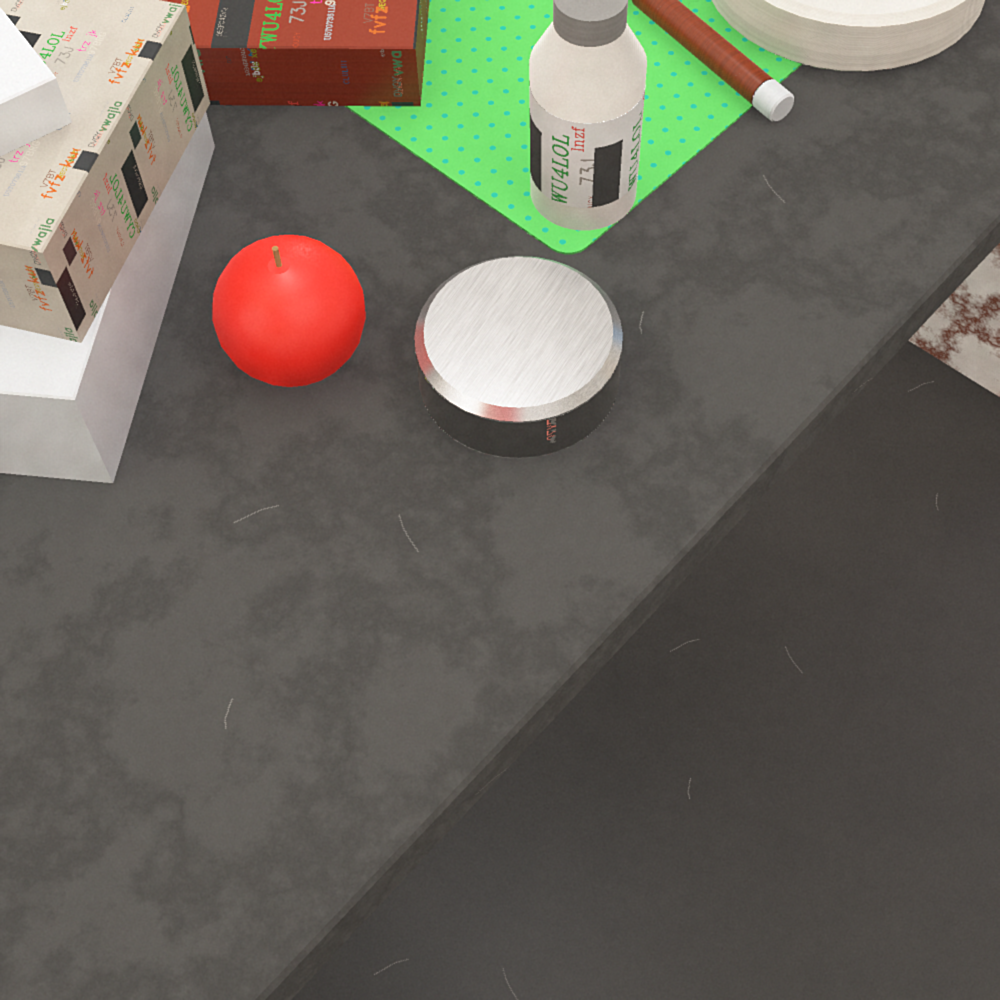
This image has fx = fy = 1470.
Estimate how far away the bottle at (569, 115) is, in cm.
63.0
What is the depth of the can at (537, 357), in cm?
59.1
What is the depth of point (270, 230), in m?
0.674
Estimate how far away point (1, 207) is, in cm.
53.1
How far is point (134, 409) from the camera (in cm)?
62.1
